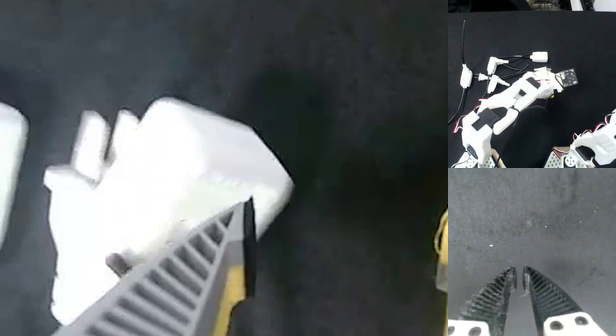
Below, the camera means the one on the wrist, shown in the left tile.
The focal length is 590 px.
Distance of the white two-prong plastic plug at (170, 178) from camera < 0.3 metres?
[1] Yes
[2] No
1
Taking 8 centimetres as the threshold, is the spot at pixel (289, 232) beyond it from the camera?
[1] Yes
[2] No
1
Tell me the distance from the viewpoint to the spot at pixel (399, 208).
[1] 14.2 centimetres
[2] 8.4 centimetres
1
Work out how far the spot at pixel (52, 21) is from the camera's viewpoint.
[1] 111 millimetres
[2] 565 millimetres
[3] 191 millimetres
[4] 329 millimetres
3
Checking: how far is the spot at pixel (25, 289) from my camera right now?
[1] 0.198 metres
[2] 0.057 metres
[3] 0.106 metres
1
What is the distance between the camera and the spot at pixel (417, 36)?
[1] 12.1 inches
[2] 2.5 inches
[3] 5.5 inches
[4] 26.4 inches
3
